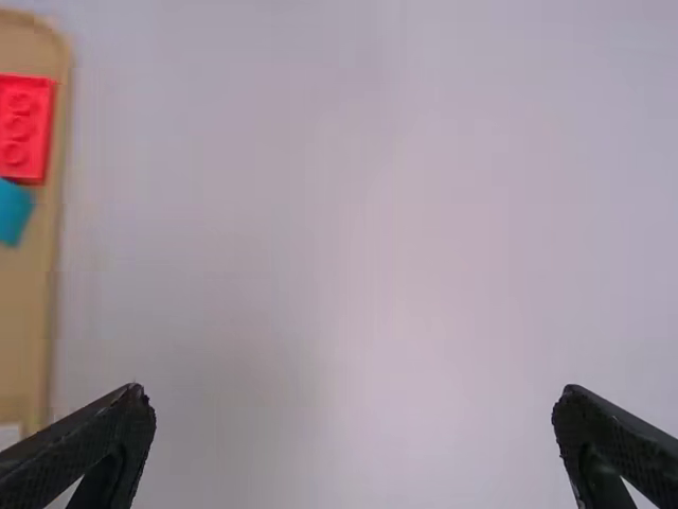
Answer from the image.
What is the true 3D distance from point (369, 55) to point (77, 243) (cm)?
23.2 cm.

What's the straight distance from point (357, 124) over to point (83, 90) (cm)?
17.6 cm.

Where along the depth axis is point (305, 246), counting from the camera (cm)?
26.5 cm.

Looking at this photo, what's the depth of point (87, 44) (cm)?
26.3 cm.

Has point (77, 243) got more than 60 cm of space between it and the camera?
Nope.

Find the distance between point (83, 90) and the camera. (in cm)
25.6 cm.

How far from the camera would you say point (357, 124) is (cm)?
29.0 cm.

